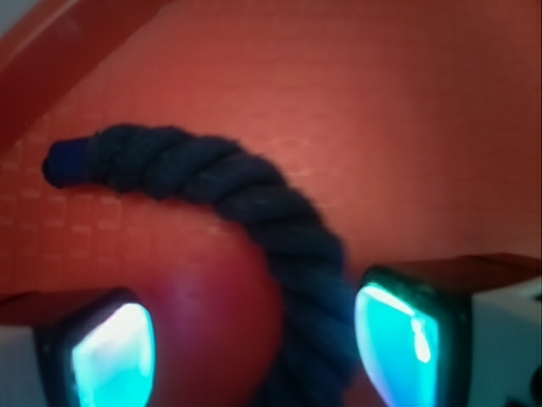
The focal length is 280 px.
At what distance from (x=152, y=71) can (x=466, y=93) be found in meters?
0.095

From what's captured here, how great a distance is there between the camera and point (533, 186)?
0.081 metres

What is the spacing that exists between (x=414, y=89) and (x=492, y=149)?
0.031m

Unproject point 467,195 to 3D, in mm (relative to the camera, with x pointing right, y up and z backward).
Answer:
(62, 4, -79)

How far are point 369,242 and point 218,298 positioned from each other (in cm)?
4.4

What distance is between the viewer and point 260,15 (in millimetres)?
80

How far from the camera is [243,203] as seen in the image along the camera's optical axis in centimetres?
6.1

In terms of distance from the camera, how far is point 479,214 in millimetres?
79

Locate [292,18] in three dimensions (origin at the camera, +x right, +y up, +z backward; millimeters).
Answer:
(10, 57, -81)

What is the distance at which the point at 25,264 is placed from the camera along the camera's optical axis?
0.072m

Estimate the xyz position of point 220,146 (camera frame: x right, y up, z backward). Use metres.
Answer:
(-0.009, 0.014, -0.063)

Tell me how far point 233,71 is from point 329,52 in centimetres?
2.9

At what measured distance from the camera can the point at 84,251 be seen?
7.3 centimetres

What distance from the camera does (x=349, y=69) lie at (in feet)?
0.263

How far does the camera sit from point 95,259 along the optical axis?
2.87 inches

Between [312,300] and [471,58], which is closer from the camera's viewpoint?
[312,300]

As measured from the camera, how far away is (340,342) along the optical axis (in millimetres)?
61

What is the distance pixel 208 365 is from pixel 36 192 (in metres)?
0.067
